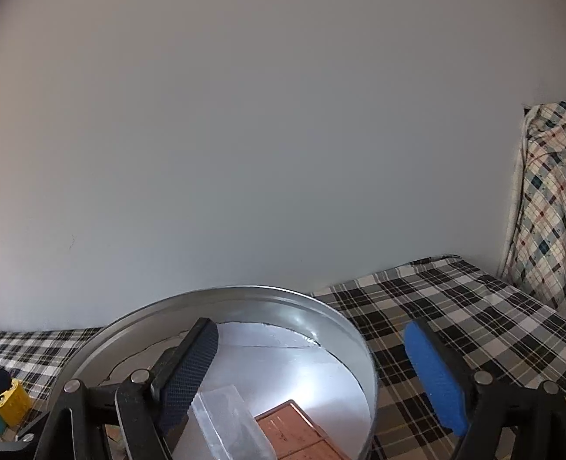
- Along the viewing direction, how far away is pixel (403,127)?
- Approx. 0.336 m.
- How far does the copper-coloured box seen at (302,444) lie from the point of view of this shot?
- Approx. 0.123 m.
- Find the depth of pixel (377,312).
- Approx. 0.297 m.
- I need to know which is nearer the camera, pixel (466,306) or pixel (390,351).
- Pixel (390,351).
